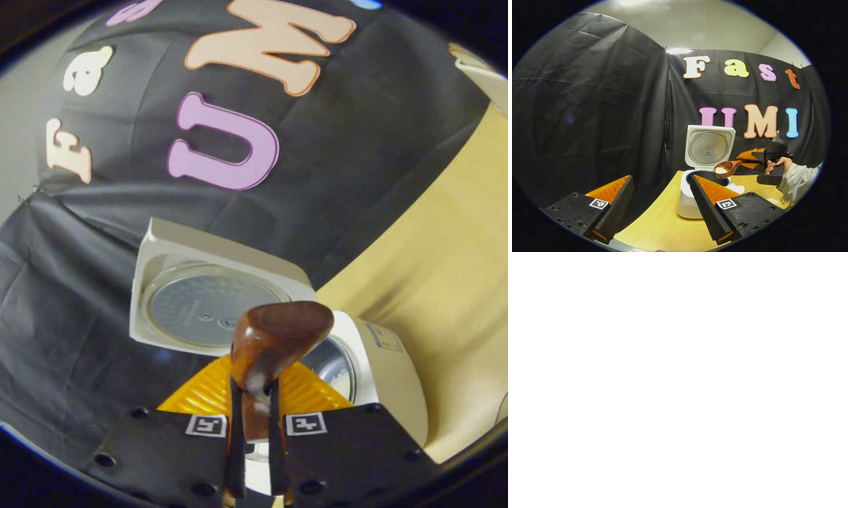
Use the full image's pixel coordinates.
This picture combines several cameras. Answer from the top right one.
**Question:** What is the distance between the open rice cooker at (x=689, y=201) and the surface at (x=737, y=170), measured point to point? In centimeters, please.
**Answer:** 77.1 centimeters or so.

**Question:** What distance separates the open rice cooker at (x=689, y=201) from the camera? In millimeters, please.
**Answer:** Looks like 293 millimeters.

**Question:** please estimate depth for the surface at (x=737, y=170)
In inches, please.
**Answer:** Approximately 33.8 inches.

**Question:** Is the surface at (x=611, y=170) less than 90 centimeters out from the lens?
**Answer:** yes

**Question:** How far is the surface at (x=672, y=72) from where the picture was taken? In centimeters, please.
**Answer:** I'd say 107.4 centimeters.

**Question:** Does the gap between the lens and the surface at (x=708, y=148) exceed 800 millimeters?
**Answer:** no

